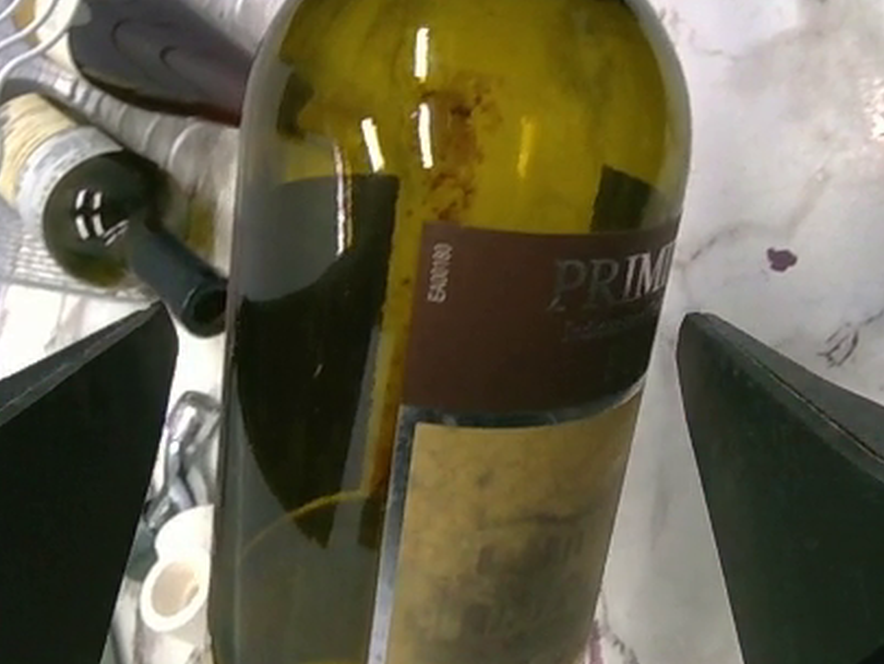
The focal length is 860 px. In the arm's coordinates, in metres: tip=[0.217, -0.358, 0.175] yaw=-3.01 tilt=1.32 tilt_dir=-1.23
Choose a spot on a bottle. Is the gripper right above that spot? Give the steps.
Bottle: pixel (463, 162)
Spot straight below the gripper: (424, 335)
Error right in the picture ≈ 0.033 m
Error up in the picture ≈ 0.012 m
Picture right, in the arm's axes = (cos(yaw), sin(yaw)) = (cos(-3.01), sin(-3.01)) = (-0.991, -0.131)
Picture up, in the arm's axes = (-sin(yaw), cos(yaw)) = (0.131, -0.991)
Move = error right · picture right + error up · picture up = 0.033 · (-0.991, -0.131) + 0.012 · (0.131, -0.991) = (-0.031, -0.016) m
Target = tip + move = (0.217, -0.358) + (-0.031, -0.016) = (0.186, -0.374) m
Length of the move = √((-0.031)² + (-0.016)²) = 0.035 m
Lined up (within 0.02 m)? 0.035 ≥ 0.02, so no
